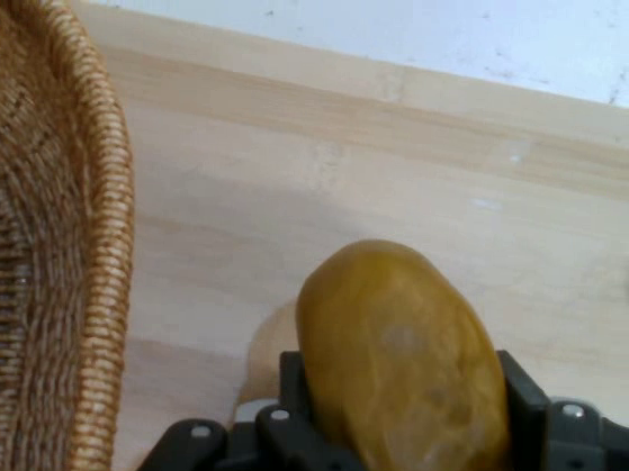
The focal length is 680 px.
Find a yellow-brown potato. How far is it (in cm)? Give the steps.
Location: (405, 379)
Endpoints: (310, 391), (494, 352)
Span in the image = sqrt((494 - 310)^2 + (391 - 352)^2) = 188 px
True span: about 4.5 cm
Distance from the camera = focal length * true span / span in the image = 680 * 4.5 / 188 = 16.3 cm
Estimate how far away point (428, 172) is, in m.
0.281
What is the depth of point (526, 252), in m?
0.269
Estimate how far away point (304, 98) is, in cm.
29.2
